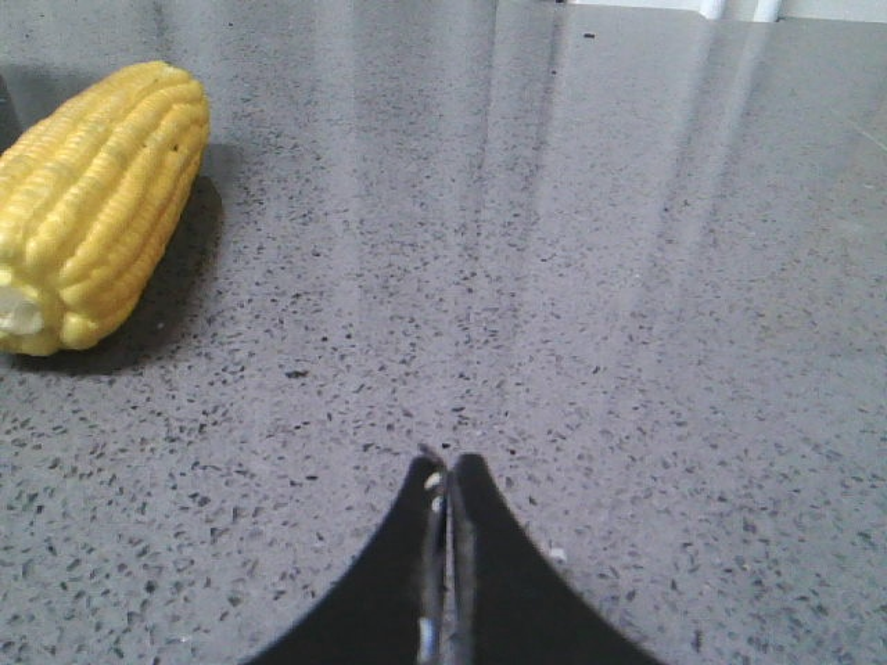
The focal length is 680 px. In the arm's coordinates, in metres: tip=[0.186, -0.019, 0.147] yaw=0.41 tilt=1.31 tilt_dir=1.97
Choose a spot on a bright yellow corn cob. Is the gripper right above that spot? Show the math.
Bright yellow corn cob: at (96, 202)
Where the gripper would land: (446, 627)
Error right in the picture ≈ -0.096 m
Error up in the picture ≈ 0.095 m
Picture right, in the arm's axes = (cos(yaw), sin(yaw)) = (cos(0.41), sin(0.41)) = (0.917, 0.399)
Picture up, in the arm's axes = (-sin(yaw), cos(yaw)) = (-0.399, 0.917)
Move = error right · picture right + error up · picture up = -0.096 · (0.917, 0.399) + 0.095 · (-0.399, 0.917) = (-0.126, 0.049) m
New position = tip + move = (0.186, -0.019) + (-0.126, 0.049) = (0.060, 0.030) m
Length of the move = √((-0.126)² + 0.049²) = 0.135 m
Lined up (within 0.02 m)? 0.135 ≥ 0.02, so no
